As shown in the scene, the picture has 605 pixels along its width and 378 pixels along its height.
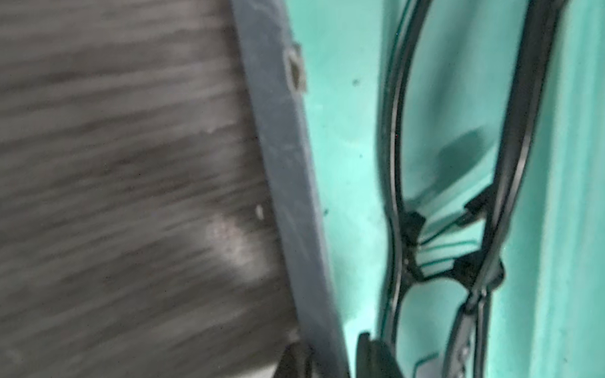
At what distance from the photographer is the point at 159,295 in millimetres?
82

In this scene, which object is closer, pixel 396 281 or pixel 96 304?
pixel 96 304

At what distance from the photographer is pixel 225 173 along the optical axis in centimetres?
7.7

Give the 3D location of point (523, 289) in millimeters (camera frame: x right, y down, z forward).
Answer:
(57, 23, 117)

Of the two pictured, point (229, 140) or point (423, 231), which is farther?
point (423, 231)

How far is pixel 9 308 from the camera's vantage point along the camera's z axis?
0.236 feet

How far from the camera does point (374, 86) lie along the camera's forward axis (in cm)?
8.1

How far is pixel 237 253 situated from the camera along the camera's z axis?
0.086 metres

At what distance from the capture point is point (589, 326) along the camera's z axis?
109 millimetres

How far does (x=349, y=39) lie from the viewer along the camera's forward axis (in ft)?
0.247

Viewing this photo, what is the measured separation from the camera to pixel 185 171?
0.243ft

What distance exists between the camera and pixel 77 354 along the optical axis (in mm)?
81

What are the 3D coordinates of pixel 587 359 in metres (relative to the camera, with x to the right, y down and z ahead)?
(0.070, 0.038, 0.113)

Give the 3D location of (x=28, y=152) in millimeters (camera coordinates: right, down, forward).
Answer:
(-37, -5, 63)

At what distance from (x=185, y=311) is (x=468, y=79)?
0.069 m

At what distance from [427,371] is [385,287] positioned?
0.031 metres

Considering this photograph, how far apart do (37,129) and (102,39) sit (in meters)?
0.014

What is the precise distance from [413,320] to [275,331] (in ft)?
0.109

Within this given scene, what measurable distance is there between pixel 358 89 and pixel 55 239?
0.175 feet

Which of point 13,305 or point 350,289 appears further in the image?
point 350,289
